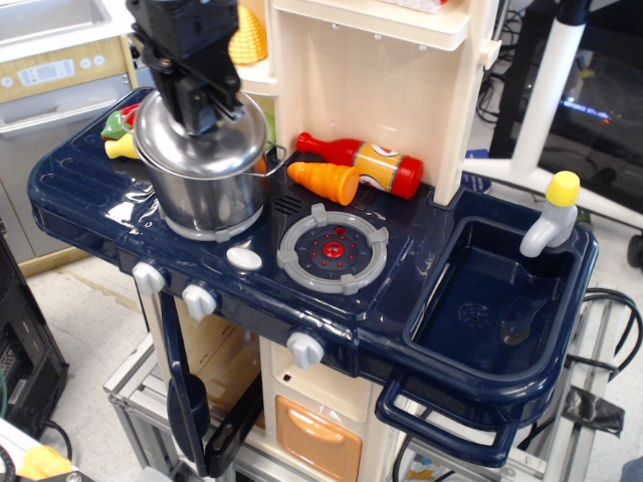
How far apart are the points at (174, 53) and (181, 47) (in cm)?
0.9
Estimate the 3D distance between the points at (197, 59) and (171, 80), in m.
0.051
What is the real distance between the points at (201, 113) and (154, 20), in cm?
6.1
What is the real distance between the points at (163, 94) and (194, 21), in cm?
7.7
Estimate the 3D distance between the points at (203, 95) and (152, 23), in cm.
4.9
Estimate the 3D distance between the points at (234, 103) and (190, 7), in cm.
5.8
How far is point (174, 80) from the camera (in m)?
0.403
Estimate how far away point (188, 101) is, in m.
0.378
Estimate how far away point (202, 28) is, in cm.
35.1
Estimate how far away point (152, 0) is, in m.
0.318
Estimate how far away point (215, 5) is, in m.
0.347
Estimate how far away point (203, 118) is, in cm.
39.2
